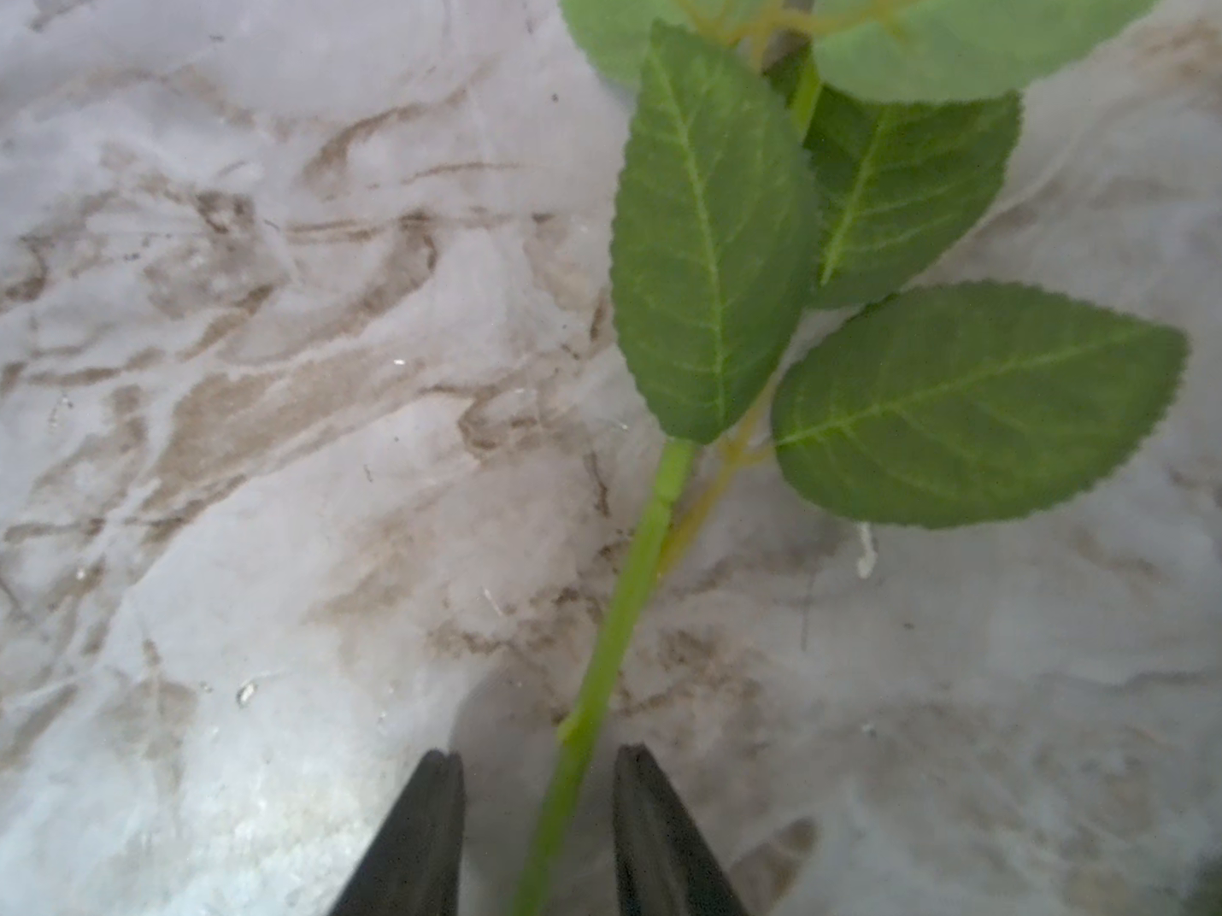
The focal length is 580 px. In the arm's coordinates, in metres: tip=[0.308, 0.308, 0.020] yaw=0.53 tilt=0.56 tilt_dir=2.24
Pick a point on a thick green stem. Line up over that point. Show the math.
Thick green stem: pixel (577, 736)
Going straight down, the gripper lands at: (543, 771)
Gap right in the image ≈ 0.007 m
Gap up in the image ≈ 0.005 m
Image right, in the arm's axes = (cos(yaw), sin(yaw)) = (cos(0.53), sin(0.53)) = (0.863, 0.506)
Image up, in the arm's axes = (-sin(yaw), cos(yaw)) = (-0.506, 0.863)
Move = gap right · image right + gap up · image up = 0.007 · (0.863, 0.506) + 0.005 · (-0.506, 0.863) = (0.004, 0.008) m
Target = tip + move = (0.308, 0.308) + (0.004, 0.008) = (0.312, 0.316) m
Distance to move = √(0.004² + 0.008²) = 0.009 m
Already lined up (within 0.02 m)? 0.009 < 0.02, so yes
